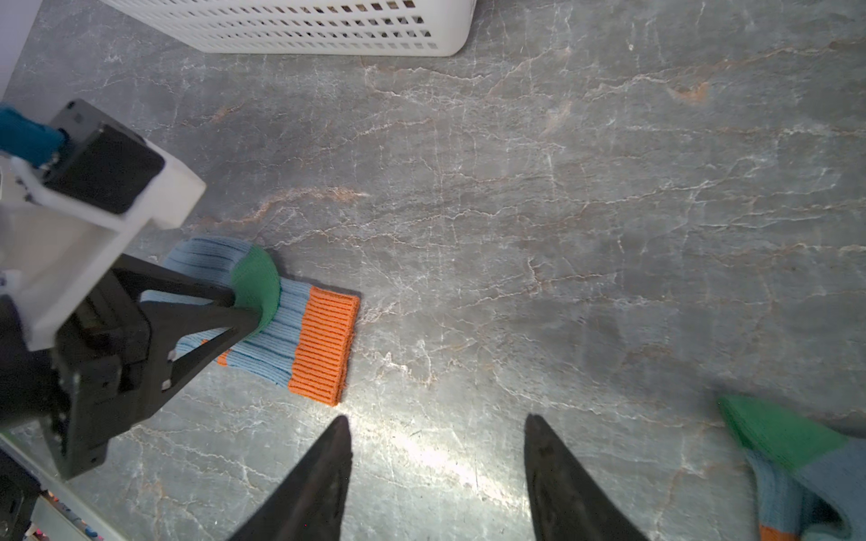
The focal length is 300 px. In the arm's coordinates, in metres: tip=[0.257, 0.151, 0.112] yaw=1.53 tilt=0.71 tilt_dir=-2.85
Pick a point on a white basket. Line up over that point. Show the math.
White basket: pixel (296, 27)
Where the gripper would land: (479, 382)
Error right in the image ≈ -0.122 m
Error up in the image ≈ 0.229 m
Image right, in the arm's axes = (cos(yaw), sin(yaw)) = (cos(1.53), sin(1.53)) = (0.041, 0.999)
Image up, in the arm's axes = (-sin(yaw), cos(yaw)) = (-0.999, 0.041)
Move = error right × image right + error up × image up = -0.122 × (0.041, 0.999) + 0.229 × (-0.999, 0.041) = (-0.234, -0.112) m
Target = tip + move = (0.257, 0.151) + (-0.234, -0.112) = (0.023, 0.039) m
Length of the move = √((-0.234)² + (-0.112)²) = 0.259 m
Lined up before the move (within 0.02 m)? 0.259 ≥ 0.02, so no
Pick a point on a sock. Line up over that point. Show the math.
Sock: pixel (777, 438)
Where the gripper would land: (479, 382)
Error right in the image ≈ 0.135 m
Error up in the image ≈ -0.013 m
Image right, in the arm's axes = (cos(yaw), sin(yaw)) = (cos(1.53), sin(1.53)) = (0.041, 0.999)
Image up, in the arm's axes = (-sin(yaw), cos(yaw)) = (-0.999, 0.041)
Move = error right × image right + error up × image up = 0.135 × (0.041, 0.999) + (-0.013) × (-0.999, 0.041) = (0.019, 0.134) m
Target = tip + move = (0.257, 0.151) + (0.019, 0.134) = (0.276, 0.285) m
Length of the move = √(0.019² + 0.134²) = 0.135 m
Lined up before the move (within 0.02 m)? 0.135 ≥ 0.02, so no
